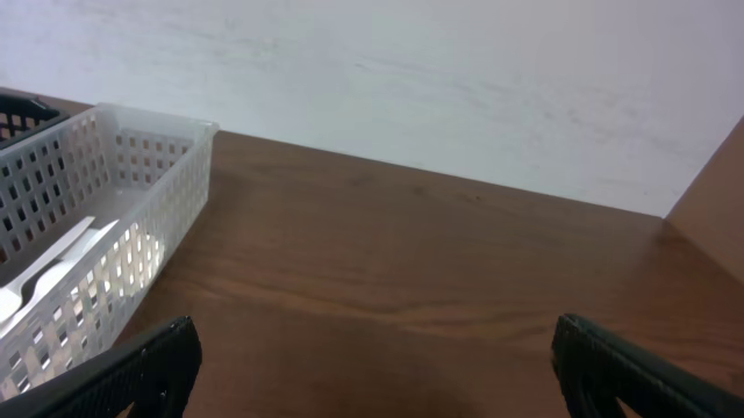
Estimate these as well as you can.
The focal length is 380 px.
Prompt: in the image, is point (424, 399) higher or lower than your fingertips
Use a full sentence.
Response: In the image, point (424, 399) appears lower than the fingertips.

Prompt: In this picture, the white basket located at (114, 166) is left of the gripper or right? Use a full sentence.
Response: Relative to the end effector, the white basket located at (114, 166) falls on the left.

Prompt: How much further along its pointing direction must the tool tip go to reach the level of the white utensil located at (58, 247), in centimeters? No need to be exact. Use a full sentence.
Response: Projected onto the approach axis, the distance from the fingertips to the white utensil located at (58, 247) comes to 20 cm.

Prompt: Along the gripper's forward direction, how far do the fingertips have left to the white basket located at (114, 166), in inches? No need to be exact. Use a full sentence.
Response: The fingertips would come level with the white basket located at (114, 166) after a forward move of 12 in.

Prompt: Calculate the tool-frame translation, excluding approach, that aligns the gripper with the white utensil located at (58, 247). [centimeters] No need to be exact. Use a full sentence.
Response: It's 27 cm to the left and 9 cm down in the gripper's frame.

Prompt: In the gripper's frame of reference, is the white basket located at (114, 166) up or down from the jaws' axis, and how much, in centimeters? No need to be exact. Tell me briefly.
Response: Shift 6 cm down.

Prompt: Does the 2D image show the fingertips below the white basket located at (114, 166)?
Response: Yes.

